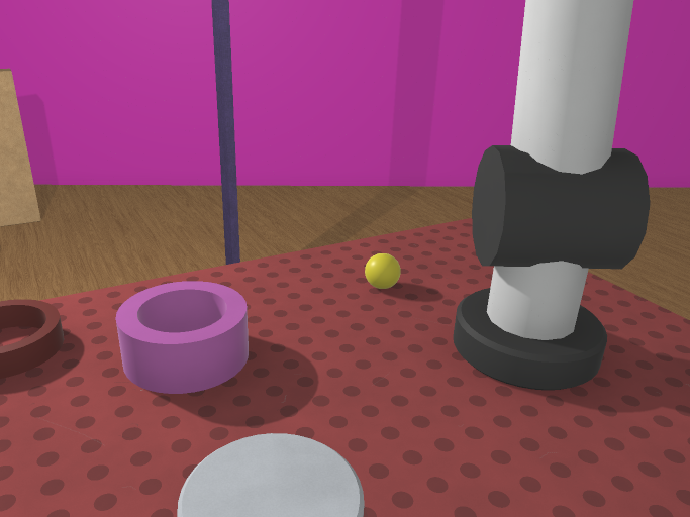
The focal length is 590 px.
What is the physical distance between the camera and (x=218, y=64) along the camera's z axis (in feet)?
6.518

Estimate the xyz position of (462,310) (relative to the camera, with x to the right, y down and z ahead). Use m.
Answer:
(0.109, 0.049, 0.553)

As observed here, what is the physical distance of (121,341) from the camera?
482 mm

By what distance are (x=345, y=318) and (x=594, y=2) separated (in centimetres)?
34.7

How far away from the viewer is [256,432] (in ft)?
1.445

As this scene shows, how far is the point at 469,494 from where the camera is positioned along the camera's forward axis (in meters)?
0.395

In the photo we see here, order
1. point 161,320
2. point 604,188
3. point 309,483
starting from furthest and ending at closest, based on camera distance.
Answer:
1. point 161,320
2. point 604,188
3. point 309,483

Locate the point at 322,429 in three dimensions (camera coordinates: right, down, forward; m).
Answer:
(-0.017, 0.131, 0.447)

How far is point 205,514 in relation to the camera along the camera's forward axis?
0.247 meters

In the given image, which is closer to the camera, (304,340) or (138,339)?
(138,339)

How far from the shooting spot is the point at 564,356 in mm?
490

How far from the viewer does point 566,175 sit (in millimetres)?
456

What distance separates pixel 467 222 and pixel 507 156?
402 millimetres

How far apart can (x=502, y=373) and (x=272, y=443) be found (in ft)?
0.904

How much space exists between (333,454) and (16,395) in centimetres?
32.0

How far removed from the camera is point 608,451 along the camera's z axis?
1.439 feet
